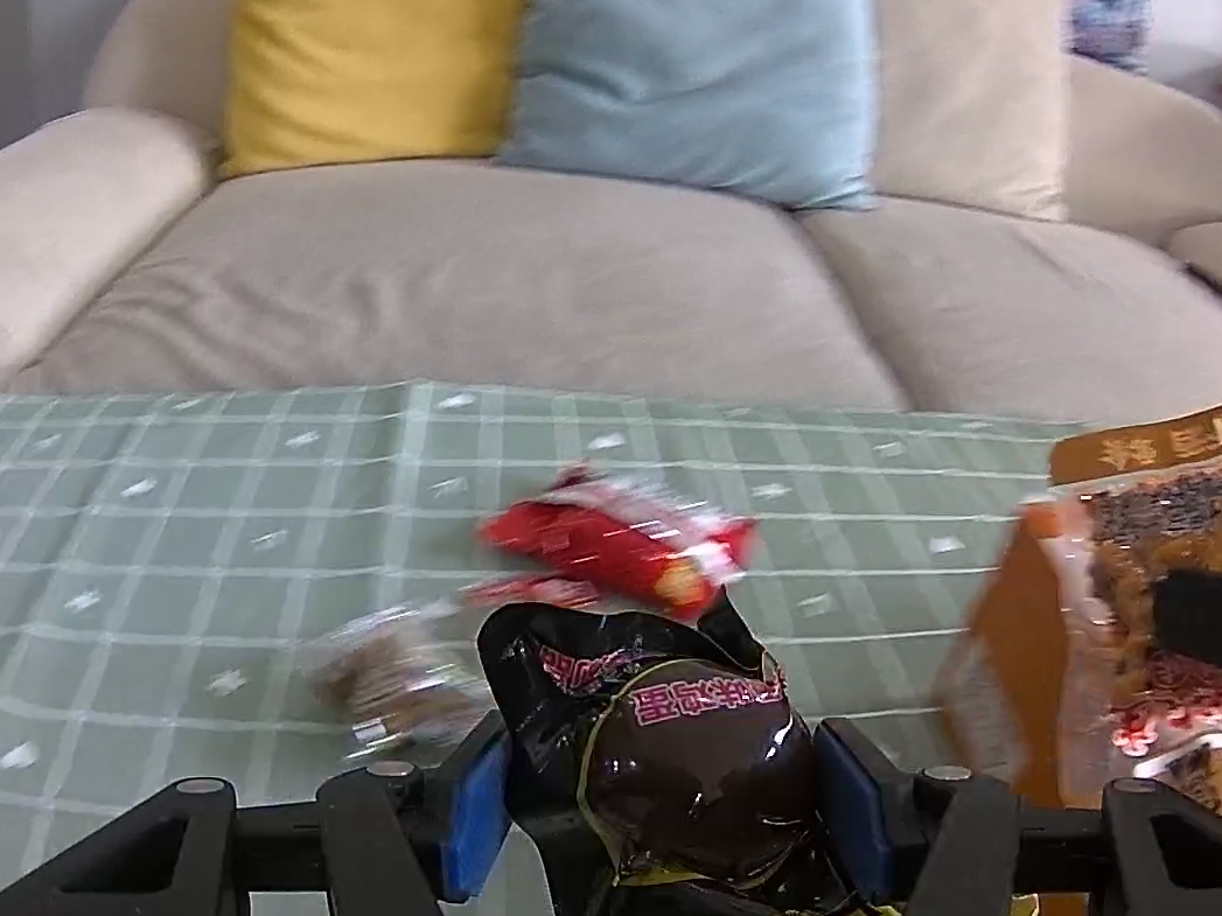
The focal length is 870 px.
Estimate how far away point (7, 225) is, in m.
0.611
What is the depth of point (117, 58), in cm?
91.7
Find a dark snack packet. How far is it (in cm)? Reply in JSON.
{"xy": [663, 762], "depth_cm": 12.6}
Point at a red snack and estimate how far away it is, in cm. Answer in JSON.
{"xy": [625, 536], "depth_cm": 42.5}
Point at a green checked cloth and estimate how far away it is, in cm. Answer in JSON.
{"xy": [54, 610], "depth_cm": 35.6}
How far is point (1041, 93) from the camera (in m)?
1.064
